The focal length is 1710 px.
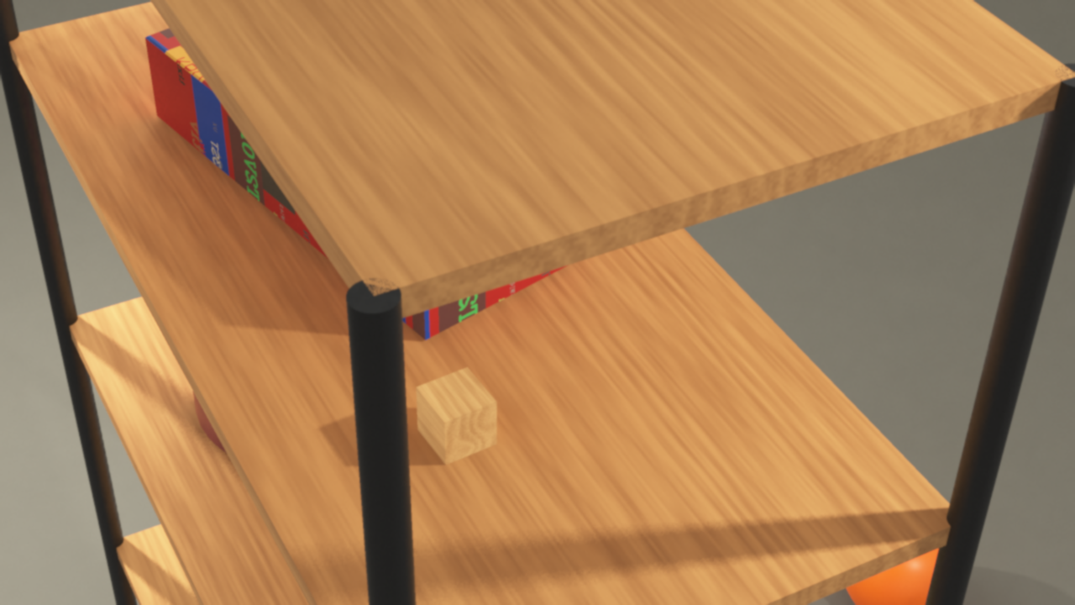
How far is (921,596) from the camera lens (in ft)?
3.676

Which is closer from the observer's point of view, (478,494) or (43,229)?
(478,494)

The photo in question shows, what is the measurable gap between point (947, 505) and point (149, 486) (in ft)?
1.276

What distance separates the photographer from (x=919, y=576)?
3.671ft

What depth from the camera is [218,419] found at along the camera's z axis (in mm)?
579

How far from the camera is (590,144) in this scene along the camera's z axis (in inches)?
16.29

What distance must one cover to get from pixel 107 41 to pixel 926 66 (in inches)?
17.30

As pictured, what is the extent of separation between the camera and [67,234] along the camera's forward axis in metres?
1.489

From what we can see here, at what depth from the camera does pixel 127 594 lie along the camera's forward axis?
1005 mm

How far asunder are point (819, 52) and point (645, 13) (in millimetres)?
49

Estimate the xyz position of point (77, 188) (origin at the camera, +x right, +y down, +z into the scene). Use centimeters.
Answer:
(-41.5, -10.3, 154.2)

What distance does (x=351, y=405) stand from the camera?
585mm

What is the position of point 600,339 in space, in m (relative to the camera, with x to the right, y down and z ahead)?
(0.023, 0.013, 0.614)

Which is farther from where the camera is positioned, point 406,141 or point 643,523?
point 643,523

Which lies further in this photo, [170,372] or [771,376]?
[170,372]

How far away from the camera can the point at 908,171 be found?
1581mm

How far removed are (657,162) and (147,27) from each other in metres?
0.430
